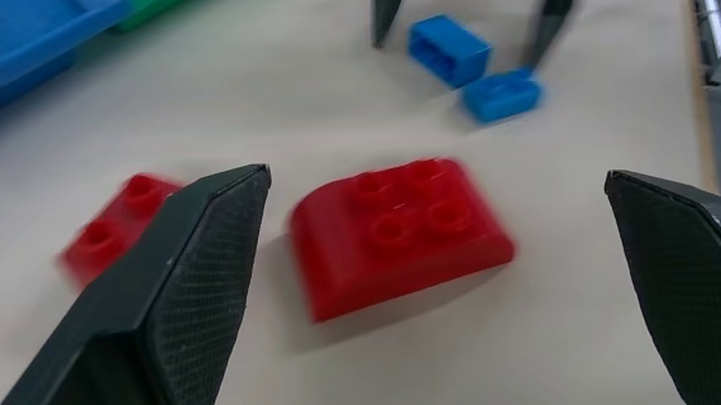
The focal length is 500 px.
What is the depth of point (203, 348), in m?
0.069
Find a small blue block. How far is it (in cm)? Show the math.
Position in the image: (453, 53)
Edge pixels: (412, 26), (482, 73)
Size in the image = √((482 - 412)² + (73 - 26)²) = 84 px
Physical size ≈ 3.6 cm
Distance = focal length · physical size / size in the image = 500 · 3.6 / 84 = 21.4 cm
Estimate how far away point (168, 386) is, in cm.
6.1
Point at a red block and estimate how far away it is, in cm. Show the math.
Position in the image: (392, 233)
Edge pixels: (297, 261), (485, 201)
Size in the image = √((485 - 297)² + (261 - 201)²) = 197 px
Physical size ≈ 5.4 cm
Distance = focal length · physical size / size in the image = 500 · 5.4 / 197 = 13.7 cm
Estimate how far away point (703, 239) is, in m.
0.072
